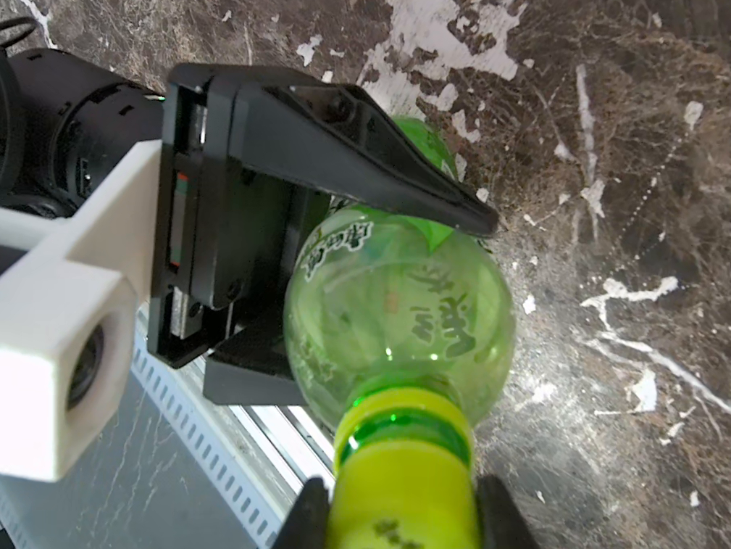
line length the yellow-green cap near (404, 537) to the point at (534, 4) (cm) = 25.3
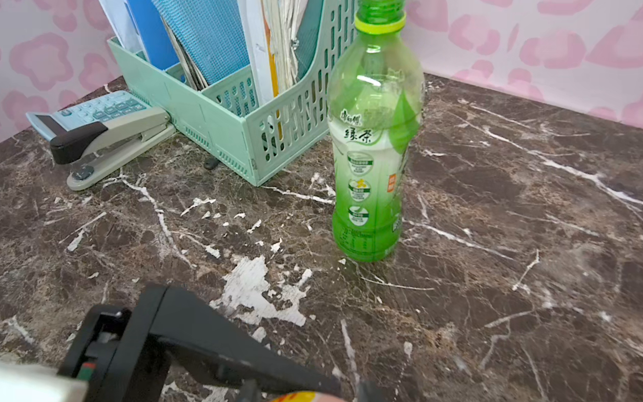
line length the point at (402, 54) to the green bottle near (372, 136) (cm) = 5.0
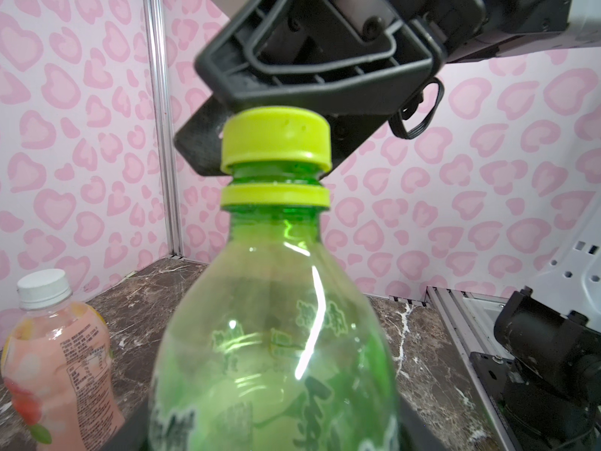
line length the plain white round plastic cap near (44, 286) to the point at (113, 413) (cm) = 14.5
